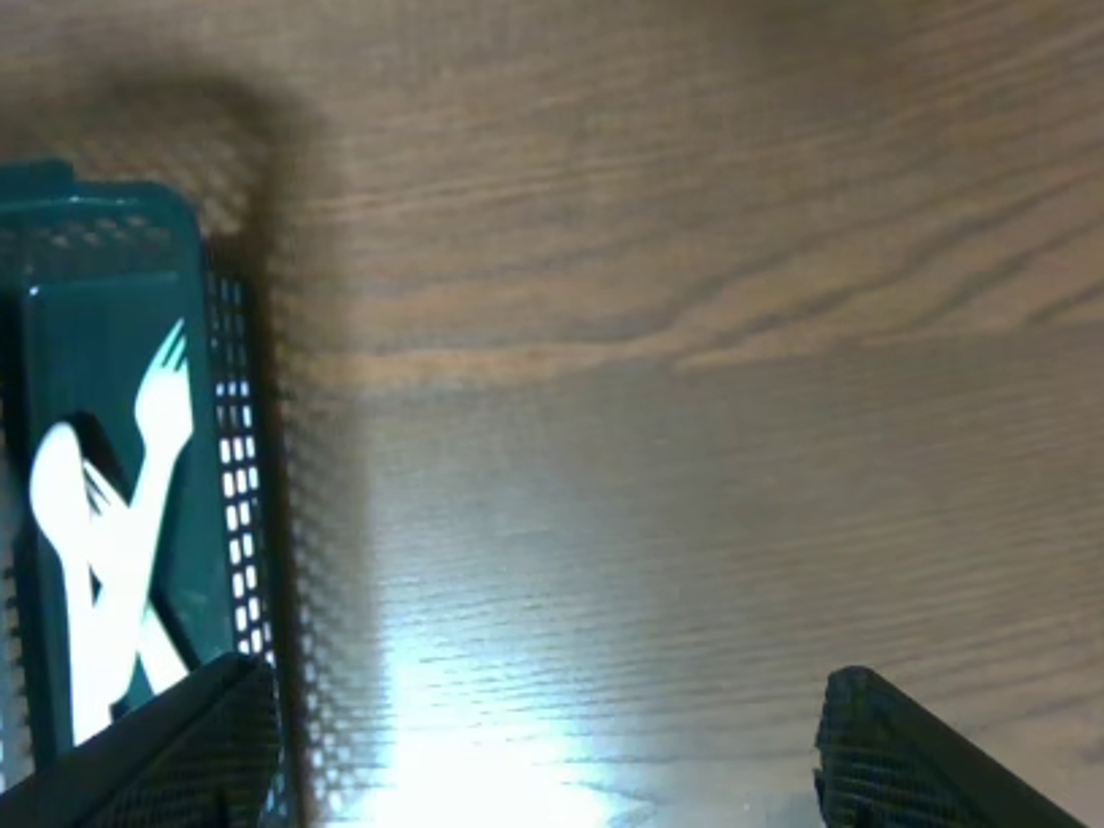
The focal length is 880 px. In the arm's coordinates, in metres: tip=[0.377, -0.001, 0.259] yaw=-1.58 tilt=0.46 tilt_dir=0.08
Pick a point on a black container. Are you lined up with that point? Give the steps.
Black container: at (17, 280)
Where the gripper would land: (573, 510)
Offset right in the picture ≈ -0.228 m
Offset up in the picture ≈ 0.094 m
Picture right, in the arm's axes = (cos(yaw), sin(yaw)) = (cos(-1.58), sin(-1.58)) = (-0.009, -1.000)
Picture up, in the arm's axes = (-sin(yaw), cos(yaw)) = (1.000, -0.009)
Move = offset right × picture right + offset up × picture up = -0.228 × (-0.009, -1.000) + 0.094 × (1.000, -0.009) = (0.096, 0.227) m
New position = tip + move = (0.377, -0.001) + (0.096, 0.227) = (0.473, 0.226) m
Length of the move = √(0.096² + 0.227²) = 0.246 m
Lined up (within 0.02 m)? 0.246 ≥ 0.02, so no
